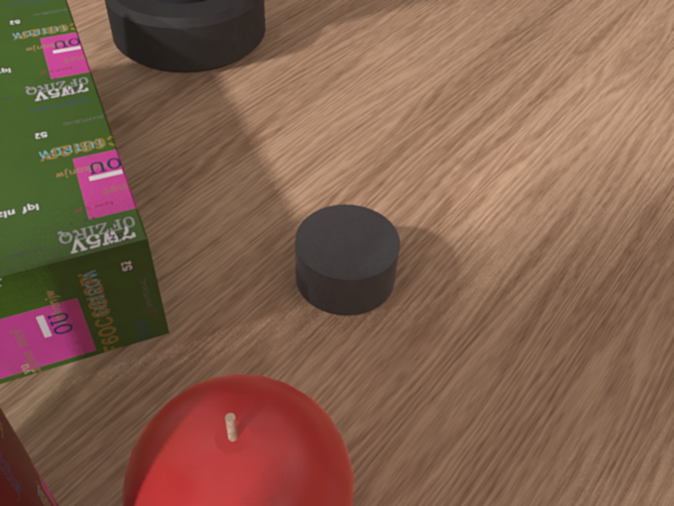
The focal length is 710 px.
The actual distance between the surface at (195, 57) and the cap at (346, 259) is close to 18.6cm.
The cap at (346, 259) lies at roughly 28.8cm from the camera.
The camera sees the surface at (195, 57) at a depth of 40.7cm.
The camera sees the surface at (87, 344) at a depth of 27.2cm.
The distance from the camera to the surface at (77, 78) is 31.1cm.
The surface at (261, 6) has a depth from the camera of 42.4cm.
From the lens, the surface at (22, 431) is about 25.6cm away.
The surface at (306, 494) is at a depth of 18.7cm.
